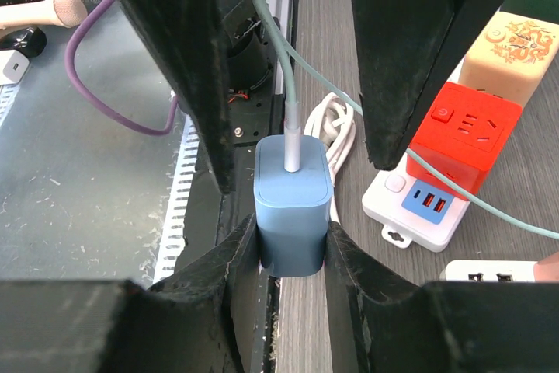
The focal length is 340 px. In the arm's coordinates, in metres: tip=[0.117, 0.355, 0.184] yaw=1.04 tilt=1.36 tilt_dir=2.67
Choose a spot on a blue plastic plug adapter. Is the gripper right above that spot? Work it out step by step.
Blue plastic plug adapter: pixel (292, 193)
Going straight down, the gripper lands at: (293, 225)
Offset right in the image ≈ 0.010 m
Offset up in the image ≈ -0.002 m
Image right, in the arm's axes = (cos(yaw), sin(yaw)) = (cos(1.04), sin(1.04)) = (0.506, 0.862)
Image up, in the arm's axes = (-sin(yaw), cos(yaw)) = (-0.862, 0.506)
Move = offset right * image right + offset up * image up = 0.010 * (0.506, 0.862) + (-0.002) * (-0.862, 0.506) = (0.007, 0.008) m
Goal = tip + move = (0.117, 0.355) + (0.007, 0.008) = (0.124, 0.363) m
Length of the move = sqrt(0.007^2 + 0.008^2) = 0.011 m
Lined up (within 0.02 m)? 0.011 < 0.02, so yes
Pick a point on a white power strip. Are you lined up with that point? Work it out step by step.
White power strip: pixel (482, 271)
Going straight down, the gripper lands at: (293, 225)
Offset right in the image ≈ 0.111 m
Offset up in the image ≈ 0.006 m, after correcting for the viewing angle (in raw pixels, the point is below the landing spot)
Image right, in the arm's axes = (cos(yaw), sin(yaw)) = (cos(1.04), sin(1.04)) = (0.506, 0.862)
Image up, in the arm's axes = (-sin(yaw), cos(yaw)) = (-0.862, 0.506)
Move = offset right * image right + offset up * image up = 0.111 * (0.506, 0.862) + 0.006 * (-0.862, 0.506) = (0.051, 0.099) m
Goal = tip + move = (0.117, 0.355) + (0.051, 0.099) = (0.168, 0.454) m
Length of the move = sqrt(0.051^2 + 0.099^2) = 0.111 m
Lined up (within 0.02 m)? 0.111 >= 0.02, so no
